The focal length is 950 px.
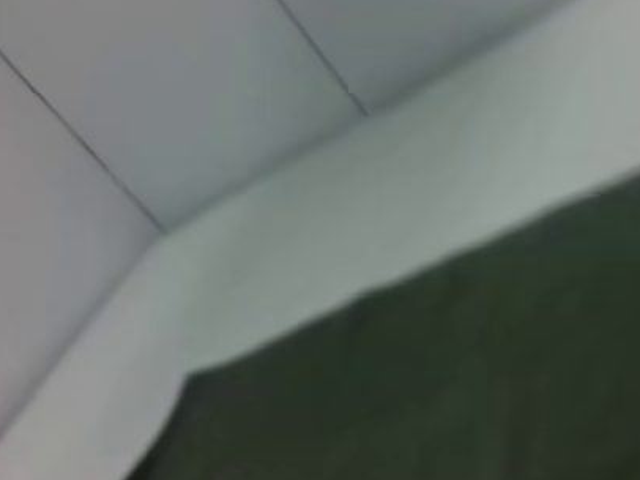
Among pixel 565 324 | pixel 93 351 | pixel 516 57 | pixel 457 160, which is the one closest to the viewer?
pixel 565 324

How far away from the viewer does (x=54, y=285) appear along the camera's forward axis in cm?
121.1

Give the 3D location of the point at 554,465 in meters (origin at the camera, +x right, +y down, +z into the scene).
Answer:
(0.099, 0.095, 0.398)

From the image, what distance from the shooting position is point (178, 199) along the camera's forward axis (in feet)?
4.28

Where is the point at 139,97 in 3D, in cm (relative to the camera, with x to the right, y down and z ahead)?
(-22.5, -17.8, 121.5)

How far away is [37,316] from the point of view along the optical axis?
1178 mm

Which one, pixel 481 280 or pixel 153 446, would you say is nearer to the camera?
pixel 481 280

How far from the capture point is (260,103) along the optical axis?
1.16m

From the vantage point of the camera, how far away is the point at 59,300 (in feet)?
3.96

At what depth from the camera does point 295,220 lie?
3.236 ft

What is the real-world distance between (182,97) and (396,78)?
0.28 meters

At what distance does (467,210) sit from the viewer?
0.70 m

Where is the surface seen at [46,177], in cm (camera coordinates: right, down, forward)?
(-34.9, -7.9, 124.6)

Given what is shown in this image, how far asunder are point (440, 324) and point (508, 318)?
59mm

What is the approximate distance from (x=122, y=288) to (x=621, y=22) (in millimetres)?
733

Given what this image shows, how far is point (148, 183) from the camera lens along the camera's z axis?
1305 mm

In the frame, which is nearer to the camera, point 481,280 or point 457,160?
point 481,280

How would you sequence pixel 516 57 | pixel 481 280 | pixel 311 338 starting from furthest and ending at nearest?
1. pixel 516 57
2. pixel 311 338
3. pixel 481 280

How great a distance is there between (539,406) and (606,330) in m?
0.05

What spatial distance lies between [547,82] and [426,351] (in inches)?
13.57

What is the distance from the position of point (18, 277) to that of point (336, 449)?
2.426ft

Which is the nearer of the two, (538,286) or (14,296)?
(538,286)

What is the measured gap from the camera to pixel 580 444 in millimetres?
397
